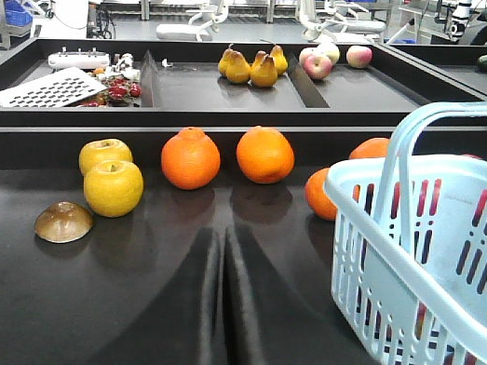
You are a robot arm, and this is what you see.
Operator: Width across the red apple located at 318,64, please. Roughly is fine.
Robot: 7 centimetres
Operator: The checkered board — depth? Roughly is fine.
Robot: 108 centimetres
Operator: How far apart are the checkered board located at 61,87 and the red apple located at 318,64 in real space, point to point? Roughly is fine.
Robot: 70 centimetres
